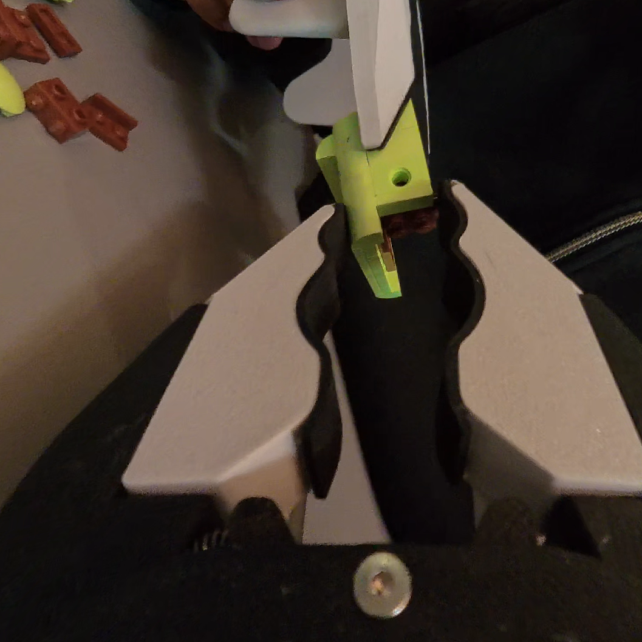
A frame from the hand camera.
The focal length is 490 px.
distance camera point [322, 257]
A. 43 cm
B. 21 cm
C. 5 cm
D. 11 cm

D

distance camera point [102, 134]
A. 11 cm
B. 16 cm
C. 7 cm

B

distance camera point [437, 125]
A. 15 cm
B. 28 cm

B

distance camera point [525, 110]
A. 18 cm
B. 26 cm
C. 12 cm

B

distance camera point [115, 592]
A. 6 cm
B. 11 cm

A

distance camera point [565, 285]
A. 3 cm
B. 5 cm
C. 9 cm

C

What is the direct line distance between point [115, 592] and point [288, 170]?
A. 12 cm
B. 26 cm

B

